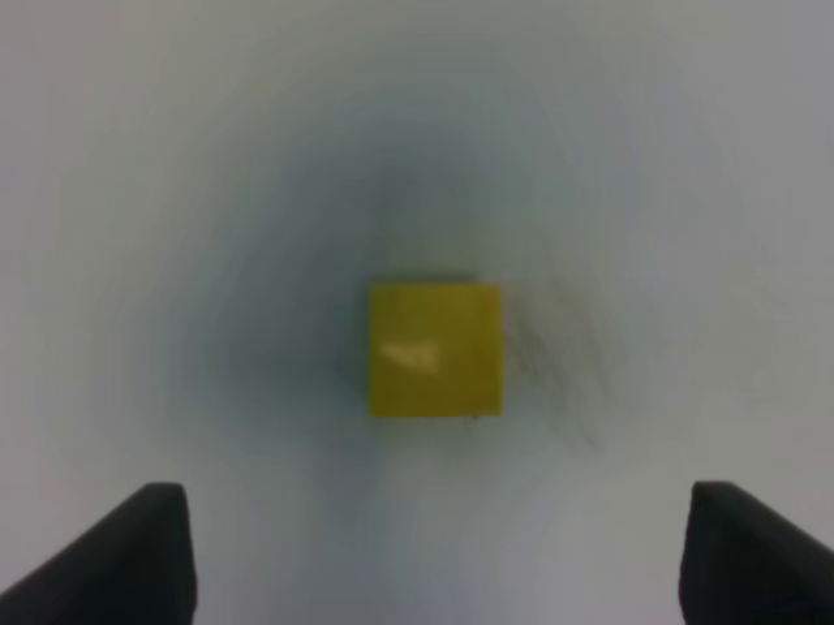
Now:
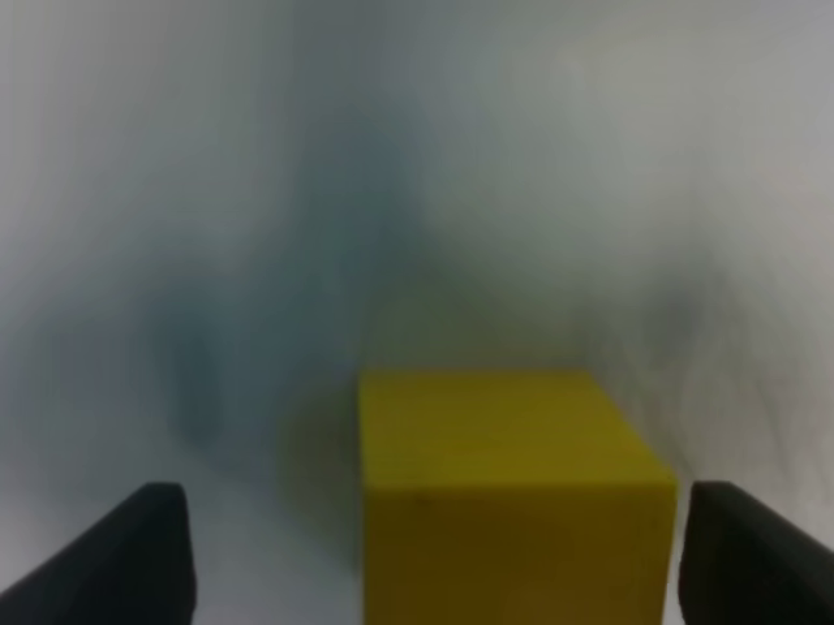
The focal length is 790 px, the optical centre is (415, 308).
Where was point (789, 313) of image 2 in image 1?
[593, 240]
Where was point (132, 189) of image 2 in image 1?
[271, 178]
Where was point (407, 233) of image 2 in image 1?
[399, 199]
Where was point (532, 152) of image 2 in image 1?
[457, 160]
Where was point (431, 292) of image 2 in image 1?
[412, 229]
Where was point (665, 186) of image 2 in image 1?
[523, 176]
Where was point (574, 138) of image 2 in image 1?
[477, 153]
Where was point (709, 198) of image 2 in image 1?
[545, 182]
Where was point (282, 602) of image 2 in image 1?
[335, 403]
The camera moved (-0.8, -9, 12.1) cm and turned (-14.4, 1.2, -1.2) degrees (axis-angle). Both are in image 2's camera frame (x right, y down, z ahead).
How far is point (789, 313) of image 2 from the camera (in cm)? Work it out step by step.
In image 1: (593, 240)
Lens distortion: small
With the camera's turn undone = (593, 240) rotated by (14.4, -1.2, 1.2) degrees = (588, 36)
Parallax in y = 36 - 313 = -277 px
Pixels from centre = 36 - 308 = -272 px
Depth = (focal length * move down - pixels from centre * move ahead) / parallax = (790 * (-9) - (-272) * 12.1) / (-277) = (-7110 - (-3291.2)) / (-277) = -3818.8 / (-277) = 13.8 cm
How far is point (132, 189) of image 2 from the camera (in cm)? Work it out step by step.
In image 1: (271, 178)
Lens distortion: small
With the camera's turn undone = (271, 178) rotated by (14.4, -1.2, 1.2) degrees = (247, -44)
Parallax in y = -44 - 189 = -233 px
Pixels from centre = -44 - 308 = -352 px
Depth = (focal length * move down - pixels from centre * move ahead) / parallax = (790 * (-9) - (-352) * 12.1) / (-233) = (-7110 - (-4259.2)) / (-233) = -2850.8 / (-233) = 12.2 cm
